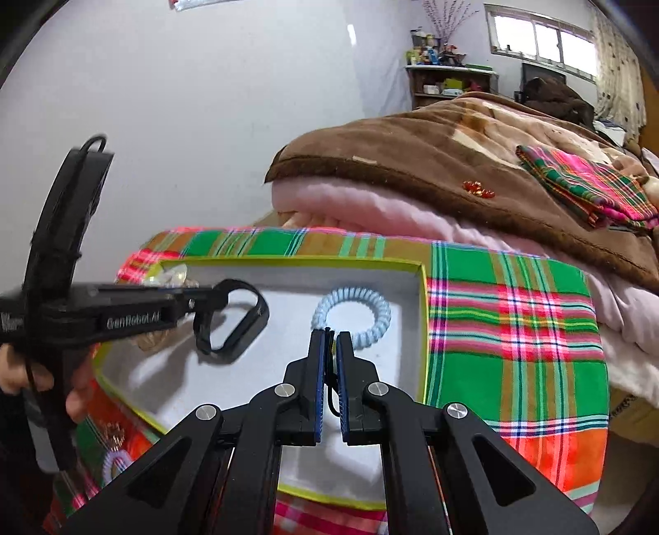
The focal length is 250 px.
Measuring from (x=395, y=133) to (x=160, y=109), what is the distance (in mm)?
811

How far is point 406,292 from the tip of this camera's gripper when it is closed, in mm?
77

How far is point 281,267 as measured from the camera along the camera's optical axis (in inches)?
8.06

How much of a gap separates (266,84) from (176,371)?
1.159 metres

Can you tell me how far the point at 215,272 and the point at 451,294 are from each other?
212 millimetres

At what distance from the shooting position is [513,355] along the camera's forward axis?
5.17 inches

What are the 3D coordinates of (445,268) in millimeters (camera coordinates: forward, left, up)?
(196, -99, 7)

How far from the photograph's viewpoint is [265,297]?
21.6 centimetres

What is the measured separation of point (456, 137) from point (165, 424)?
635mm

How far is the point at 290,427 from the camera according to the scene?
0.065 metres

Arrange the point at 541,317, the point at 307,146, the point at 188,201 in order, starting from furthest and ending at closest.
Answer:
1. the point at 188,201
2. the point at 307,146
3. the point at 541,317

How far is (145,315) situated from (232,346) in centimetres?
7.9

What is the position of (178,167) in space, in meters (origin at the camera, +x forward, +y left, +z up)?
(0.769, 0.556, 0.409)

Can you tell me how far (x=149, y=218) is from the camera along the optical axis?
75.7 cm

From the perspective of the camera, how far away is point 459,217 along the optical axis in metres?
0.298

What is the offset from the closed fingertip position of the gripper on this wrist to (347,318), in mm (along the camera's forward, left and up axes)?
(54, -14, 6)

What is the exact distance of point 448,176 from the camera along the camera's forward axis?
1.146ft

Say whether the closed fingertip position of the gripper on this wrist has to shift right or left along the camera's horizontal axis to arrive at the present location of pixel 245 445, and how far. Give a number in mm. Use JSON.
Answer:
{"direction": "left", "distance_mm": 22}

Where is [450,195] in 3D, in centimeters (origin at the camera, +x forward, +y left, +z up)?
(30.3, -16.7, 11.0)

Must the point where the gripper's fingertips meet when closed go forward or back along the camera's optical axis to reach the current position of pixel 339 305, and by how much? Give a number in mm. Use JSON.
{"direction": "forward", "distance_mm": 64}

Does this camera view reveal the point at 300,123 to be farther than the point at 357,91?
No

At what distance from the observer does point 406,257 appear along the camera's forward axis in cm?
21.4

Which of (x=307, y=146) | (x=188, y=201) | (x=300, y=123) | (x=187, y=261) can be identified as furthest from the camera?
(x=300, y=123)

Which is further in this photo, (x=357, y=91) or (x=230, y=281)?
(x=357, y=91)

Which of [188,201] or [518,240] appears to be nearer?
[518,240]

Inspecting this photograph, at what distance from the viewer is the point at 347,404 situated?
0.239 feet

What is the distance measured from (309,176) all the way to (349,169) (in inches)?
3.01
